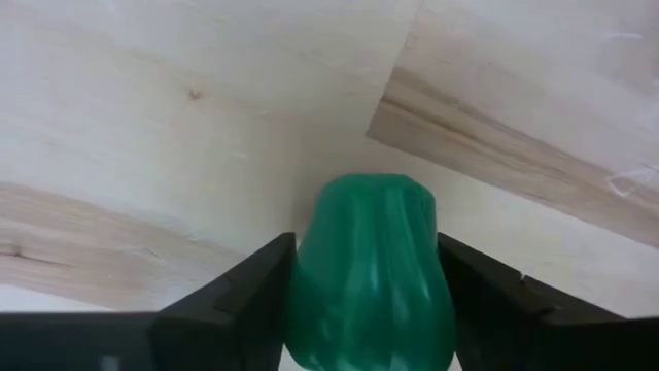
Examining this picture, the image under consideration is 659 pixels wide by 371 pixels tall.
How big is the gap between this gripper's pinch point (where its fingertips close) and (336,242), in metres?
0.026

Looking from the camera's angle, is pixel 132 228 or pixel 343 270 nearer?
pixel 343 270

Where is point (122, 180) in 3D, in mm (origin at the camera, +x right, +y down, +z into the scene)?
(-63, -3, 101)

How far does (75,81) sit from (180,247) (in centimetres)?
5.7

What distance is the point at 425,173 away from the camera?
11.0cm

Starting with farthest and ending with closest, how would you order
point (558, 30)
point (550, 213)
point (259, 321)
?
point (550, 213), point (558, 30), point (259, 321)

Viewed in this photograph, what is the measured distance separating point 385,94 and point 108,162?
0.085 metres

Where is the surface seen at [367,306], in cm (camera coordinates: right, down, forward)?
(0.8, 2.7, 7.6)

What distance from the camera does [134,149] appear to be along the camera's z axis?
3.87 inches

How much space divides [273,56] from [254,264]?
0.056 m

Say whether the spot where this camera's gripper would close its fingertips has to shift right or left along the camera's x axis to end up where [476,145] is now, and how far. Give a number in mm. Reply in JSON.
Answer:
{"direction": "right", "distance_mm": 37}

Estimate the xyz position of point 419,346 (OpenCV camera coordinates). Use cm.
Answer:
(2.0, 3.5, 7.4)

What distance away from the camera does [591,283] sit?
0.439 feet

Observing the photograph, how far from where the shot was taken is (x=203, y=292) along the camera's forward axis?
66 millimetres

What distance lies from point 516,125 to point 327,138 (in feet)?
0.198

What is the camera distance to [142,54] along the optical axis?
0.089 meters

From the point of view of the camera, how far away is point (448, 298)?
0.079m

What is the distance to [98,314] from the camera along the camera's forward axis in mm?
35

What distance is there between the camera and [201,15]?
0.087m

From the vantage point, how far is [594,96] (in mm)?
105

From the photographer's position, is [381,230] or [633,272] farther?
[633,272]

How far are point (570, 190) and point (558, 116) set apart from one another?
2.8 centimetres

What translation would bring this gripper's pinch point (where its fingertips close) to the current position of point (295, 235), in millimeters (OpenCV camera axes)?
(-21, -4, -4)

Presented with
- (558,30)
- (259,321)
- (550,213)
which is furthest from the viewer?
(550,213)

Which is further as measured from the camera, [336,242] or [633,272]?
[633,272]

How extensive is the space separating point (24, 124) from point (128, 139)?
27 millimetres

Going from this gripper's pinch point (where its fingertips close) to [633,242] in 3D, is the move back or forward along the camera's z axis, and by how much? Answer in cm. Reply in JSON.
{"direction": "forward", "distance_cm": 1.9}
